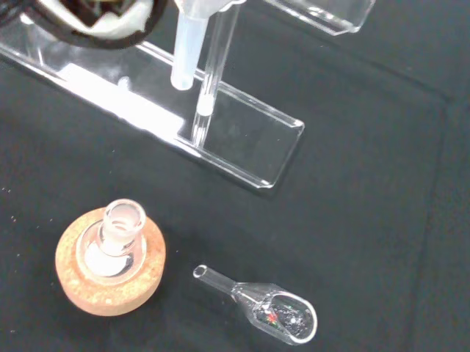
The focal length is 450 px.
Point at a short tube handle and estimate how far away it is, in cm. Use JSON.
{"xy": [216, 279], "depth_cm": 37.7}
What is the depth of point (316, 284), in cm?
39.4
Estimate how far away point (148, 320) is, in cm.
34.7
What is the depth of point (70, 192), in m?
0.389
